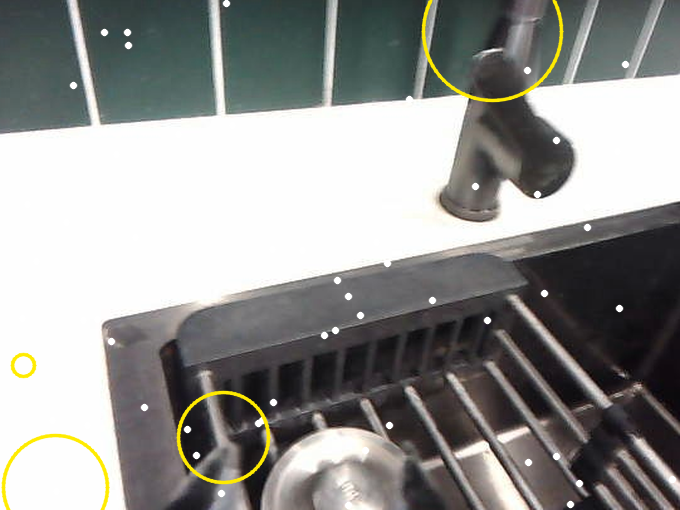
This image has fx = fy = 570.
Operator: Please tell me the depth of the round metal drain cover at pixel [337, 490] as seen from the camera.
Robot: 11.6 in
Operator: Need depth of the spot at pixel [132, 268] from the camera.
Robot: 13.6 in
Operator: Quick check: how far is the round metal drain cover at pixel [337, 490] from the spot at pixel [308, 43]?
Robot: 11.0 in
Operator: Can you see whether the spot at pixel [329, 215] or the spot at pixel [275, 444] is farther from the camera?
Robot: the spot at pixel [329, 215]
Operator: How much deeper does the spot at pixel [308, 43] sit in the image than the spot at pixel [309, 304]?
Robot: 2.4 in
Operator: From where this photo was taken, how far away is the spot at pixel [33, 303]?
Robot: 12.5 in
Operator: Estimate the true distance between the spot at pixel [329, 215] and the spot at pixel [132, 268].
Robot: 5.3 in
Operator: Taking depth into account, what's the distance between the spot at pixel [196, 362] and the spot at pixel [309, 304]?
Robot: 2.7 in
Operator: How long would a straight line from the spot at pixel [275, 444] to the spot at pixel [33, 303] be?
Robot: 6.1 in
